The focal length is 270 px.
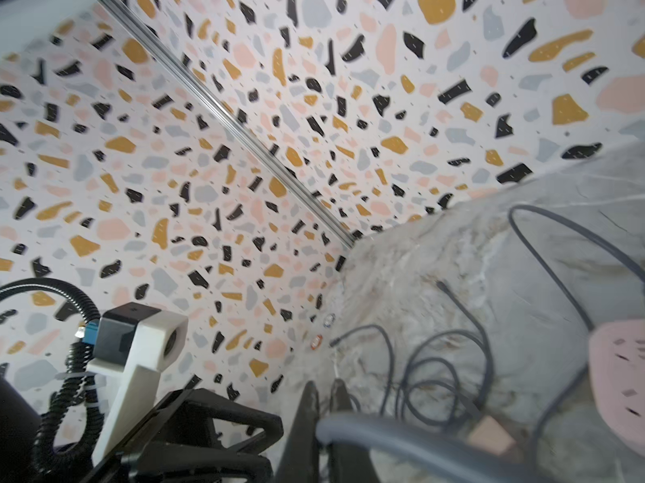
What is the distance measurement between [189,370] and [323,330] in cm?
34.4

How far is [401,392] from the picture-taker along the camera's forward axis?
0.41 meters

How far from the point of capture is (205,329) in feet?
2.34

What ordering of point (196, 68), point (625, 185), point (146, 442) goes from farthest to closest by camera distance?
point (196, 68), point (625, 185), point (146, 442)

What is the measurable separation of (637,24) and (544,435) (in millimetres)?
461

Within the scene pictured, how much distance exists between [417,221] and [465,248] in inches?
7.95

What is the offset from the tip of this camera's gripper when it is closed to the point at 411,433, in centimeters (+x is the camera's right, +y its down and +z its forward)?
(1.6, -1.4, -4.1)

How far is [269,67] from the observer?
0.64 meters

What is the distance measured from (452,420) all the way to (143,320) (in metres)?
0.35

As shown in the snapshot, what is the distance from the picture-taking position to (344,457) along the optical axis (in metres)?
0.06

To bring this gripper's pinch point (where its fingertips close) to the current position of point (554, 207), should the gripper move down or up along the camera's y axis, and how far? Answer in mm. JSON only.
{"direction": "up", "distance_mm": 99}

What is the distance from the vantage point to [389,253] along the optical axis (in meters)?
0.70

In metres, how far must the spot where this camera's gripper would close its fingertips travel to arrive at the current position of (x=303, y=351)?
0.66

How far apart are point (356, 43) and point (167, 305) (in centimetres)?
69.3

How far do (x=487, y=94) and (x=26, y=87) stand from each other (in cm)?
97.5

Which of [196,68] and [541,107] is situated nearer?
[541,107]

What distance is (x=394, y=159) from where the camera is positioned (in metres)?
0.65

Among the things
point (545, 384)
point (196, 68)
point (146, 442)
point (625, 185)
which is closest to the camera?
point (146, 442)

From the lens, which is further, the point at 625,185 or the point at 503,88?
the point at 503,88

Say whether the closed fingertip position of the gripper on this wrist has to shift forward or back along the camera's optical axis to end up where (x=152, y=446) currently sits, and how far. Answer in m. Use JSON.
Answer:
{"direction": "forward", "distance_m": 0.074}

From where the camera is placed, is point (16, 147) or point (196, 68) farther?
point (196, 68)

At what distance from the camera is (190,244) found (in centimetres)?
73.4

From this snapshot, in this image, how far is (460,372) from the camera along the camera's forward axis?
1.186 feet

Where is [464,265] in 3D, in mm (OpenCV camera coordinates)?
(251, 39, 479)

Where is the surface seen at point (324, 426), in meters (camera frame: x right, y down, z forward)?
(0.000, 0.045, 0.071)

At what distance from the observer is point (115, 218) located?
0.66 m

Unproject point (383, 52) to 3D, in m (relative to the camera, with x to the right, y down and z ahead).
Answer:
(0.111, -0.323, 0.494)
